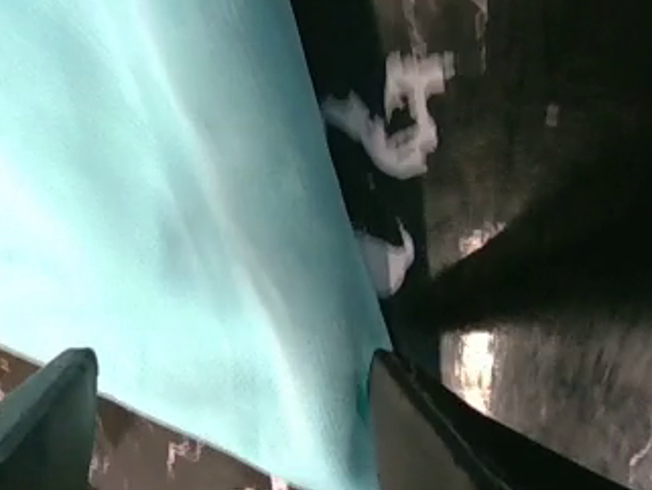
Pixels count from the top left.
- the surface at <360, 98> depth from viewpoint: 12.6 centimeters
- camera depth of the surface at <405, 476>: 12.2 centimeters
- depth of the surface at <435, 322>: 14.7 centimeters
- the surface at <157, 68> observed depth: 12.2 centimeters
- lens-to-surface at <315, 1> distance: 11.9 centimeters
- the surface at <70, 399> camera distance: 12.2 centimeters
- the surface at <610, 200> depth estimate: 11.2 centimeters
